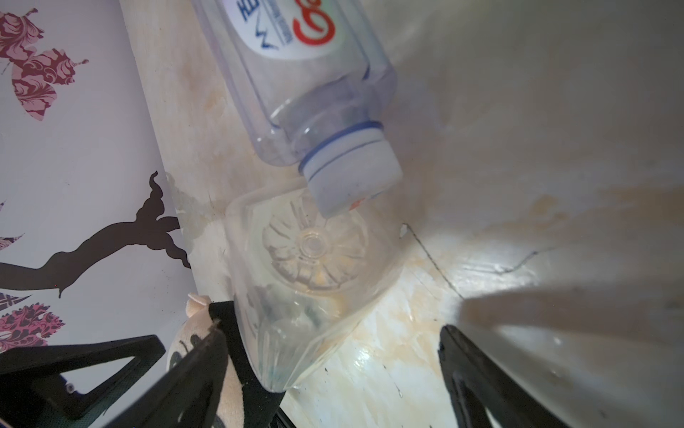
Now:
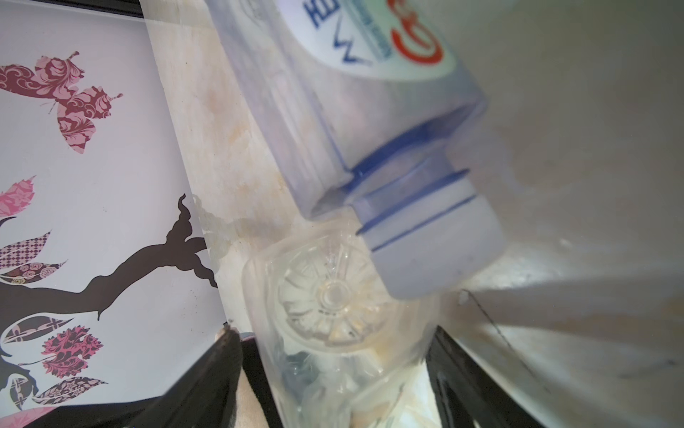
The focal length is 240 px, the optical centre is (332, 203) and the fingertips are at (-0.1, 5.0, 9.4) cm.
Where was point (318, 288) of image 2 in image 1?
[298, 237]
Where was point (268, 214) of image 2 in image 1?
[242, 180]
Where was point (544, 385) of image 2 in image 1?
[459, 293]
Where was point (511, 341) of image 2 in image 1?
[436, 261]
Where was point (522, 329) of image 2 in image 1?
[443, 249]
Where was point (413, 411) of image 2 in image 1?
[364, 344]
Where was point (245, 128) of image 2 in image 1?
[221, 95]
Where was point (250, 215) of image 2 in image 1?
[225, 185]
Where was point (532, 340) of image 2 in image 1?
[449, 257]
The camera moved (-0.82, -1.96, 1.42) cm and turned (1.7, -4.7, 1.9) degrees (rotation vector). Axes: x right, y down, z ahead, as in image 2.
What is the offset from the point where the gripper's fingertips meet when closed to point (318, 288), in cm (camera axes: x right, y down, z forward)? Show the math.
Same point in image 1: (298, 237)
Lens distortion: small
Without the rotation = (298, 237) rotated by (-1.7, 4.7, -1.9) degrees = (319, 245)
Parallax in y = 245 - 288 = -43 px
Pixels from centre = 245 - 203 = 42 px
Depth = (focal length * move down - pixels from centre * move ahead) / parallax = (240 * (-1.96) - 42 * 1.42) / (-43) = (-470.4 - 59.64) / (-43) = -530.04 / (-43) = 12.3 cm
Right of the camera ≈ -0.7 cm
Down from the camera ≈ 4.1 cm
Offset = (right, down, depth) - fingertips = (-0.7, 4.1, 12.3) - (-0.1, 5.0, 9.4) = (-0.6, -0.9, 2.9) cm
Between the fingers? no
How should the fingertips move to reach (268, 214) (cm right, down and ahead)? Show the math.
Same point in image 1: (242, 180)
Lens distortion: small, but non-square pixels can throw off triangulation
Depth by eye ≈ 22.0 cm
Right of the camera = (x - centre x) * depth / focal length = (268 - 332) * 22.0 / 240 = -5.9 cm
Down from the camera = (y - centre y) * depth / focal length = (214 - 203) * 22.0 / 240 = 1.0 cm
Offset = (right, down, depth) - fingertips = (-5.9, 1.0, 22.0) - (-0.1, 5.0, 9.4) = (-5.8, -4.0, 12.6) cm
Between the fingers? no
